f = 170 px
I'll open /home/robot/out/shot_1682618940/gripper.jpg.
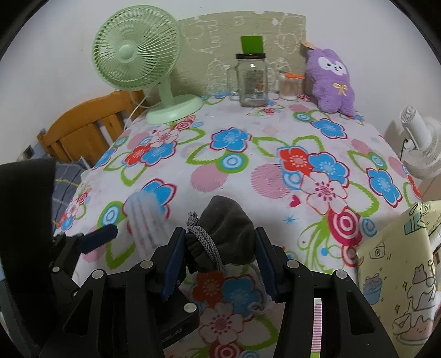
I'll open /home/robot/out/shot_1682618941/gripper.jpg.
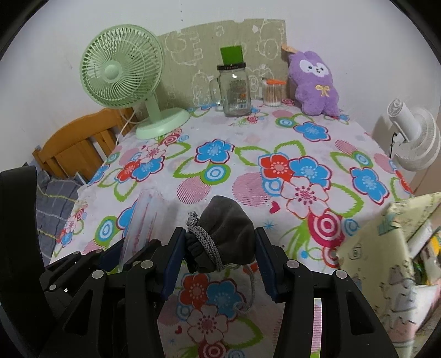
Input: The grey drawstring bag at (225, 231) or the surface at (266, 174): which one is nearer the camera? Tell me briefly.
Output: The grey drawstring bag at (225, 231), it seems.
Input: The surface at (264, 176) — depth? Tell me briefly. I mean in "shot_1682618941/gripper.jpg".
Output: Roughly 24.5 cm from the viewpoint.
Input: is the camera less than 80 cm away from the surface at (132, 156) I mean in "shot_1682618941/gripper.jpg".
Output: yep
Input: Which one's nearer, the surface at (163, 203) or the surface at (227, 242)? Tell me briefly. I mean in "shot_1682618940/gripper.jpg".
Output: I'd say the surface at (227, 242).
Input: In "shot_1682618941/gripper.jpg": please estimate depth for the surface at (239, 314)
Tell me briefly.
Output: Around 12.7 cm.
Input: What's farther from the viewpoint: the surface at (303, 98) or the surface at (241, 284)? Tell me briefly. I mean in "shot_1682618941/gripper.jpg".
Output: It's the surface at (303, 98).
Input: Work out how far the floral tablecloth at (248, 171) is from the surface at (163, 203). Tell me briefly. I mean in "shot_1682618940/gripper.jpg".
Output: About 12.4 cm apart.
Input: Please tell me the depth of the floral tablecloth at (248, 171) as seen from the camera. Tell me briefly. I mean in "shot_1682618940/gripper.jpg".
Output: Roughly 23.5 cm from the viewpoint.
